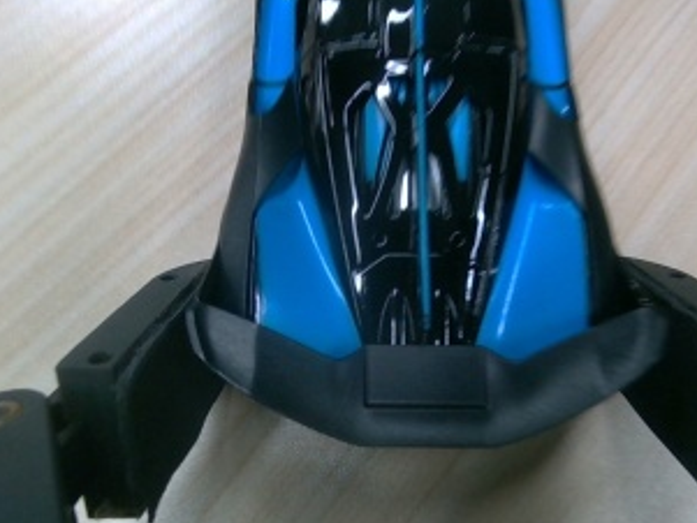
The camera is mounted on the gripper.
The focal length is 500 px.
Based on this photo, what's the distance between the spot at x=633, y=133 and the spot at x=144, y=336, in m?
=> 0.114 m
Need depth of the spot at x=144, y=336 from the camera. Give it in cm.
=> 6.8 cm
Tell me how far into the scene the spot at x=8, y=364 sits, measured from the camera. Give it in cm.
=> 10.4 cm
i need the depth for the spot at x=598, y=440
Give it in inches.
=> 3.8 in
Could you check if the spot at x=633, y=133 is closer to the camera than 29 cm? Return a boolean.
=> true
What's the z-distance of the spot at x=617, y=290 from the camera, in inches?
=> 3.0 in
